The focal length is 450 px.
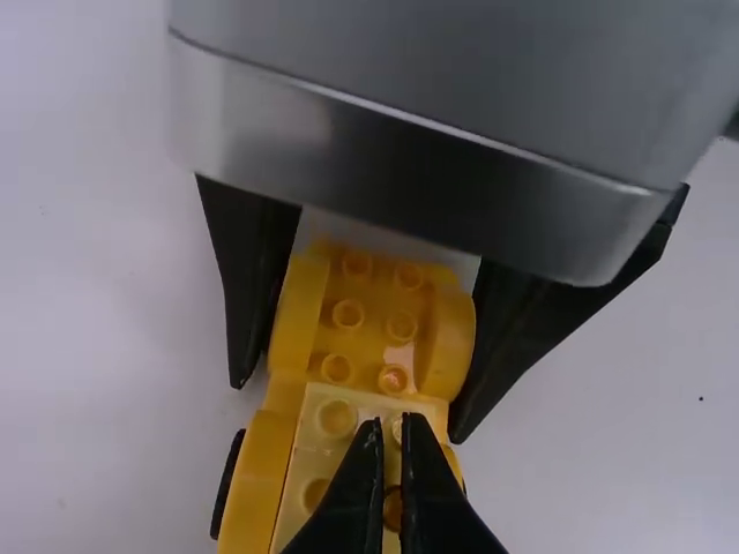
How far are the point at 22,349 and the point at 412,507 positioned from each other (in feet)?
0.418

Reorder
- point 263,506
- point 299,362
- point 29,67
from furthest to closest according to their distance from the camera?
point 29,67
point 299,362
point 263,506

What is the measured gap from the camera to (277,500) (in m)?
0.096

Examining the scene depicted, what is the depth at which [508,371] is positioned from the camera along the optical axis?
11.7cm

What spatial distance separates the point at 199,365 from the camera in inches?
5.41

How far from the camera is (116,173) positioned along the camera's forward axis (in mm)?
156

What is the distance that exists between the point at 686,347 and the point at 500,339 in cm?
11.1

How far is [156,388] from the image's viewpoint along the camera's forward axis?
13.2 centimetres

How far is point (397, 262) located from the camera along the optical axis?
0.437 feet

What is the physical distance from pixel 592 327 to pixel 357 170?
5.48 inches

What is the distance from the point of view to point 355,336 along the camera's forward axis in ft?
0.401

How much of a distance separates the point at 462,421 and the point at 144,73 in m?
0.174

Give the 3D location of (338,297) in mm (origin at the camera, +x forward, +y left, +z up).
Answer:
(126, 11, -4)

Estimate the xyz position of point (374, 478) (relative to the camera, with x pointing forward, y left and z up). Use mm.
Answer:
(68, 1, -30)

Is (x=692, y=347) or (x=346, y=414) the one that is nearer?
(x=346, y=414)

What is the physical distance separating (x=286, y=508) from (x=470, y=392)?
5.7 centimetres

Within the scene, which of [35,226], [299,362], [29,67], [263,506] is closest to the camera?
[263,506]

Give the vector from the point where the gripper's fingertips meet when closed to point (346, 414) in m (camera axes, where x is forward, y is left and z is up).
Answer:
(0.008, 0.008, 0.004)

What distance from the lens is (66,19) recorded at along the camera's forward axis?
177 millimetres

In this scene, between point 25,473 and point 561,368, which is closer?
point 25,473

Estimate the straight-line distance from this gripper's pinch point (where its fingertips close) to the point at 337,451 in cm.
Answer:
1.0

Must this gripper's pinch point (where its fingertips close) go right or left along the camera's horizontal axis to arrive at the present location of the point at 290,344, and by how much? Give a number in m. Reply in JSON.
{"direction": "left", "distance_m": 0.024}

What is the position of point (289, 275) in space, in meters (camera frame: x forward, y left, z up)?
(0.121, 0.024, 0.002)

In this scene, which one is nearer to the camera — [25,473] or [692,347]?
[25,473]

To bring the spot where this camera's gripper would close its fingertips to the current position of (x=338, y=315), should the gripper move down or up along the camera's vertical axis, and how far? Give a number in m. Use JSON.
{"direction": "up", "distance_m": 0.025}

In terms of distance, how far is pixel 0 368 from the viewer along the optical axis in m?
0.126

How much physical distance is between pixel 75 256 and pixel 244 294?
71 millimetres
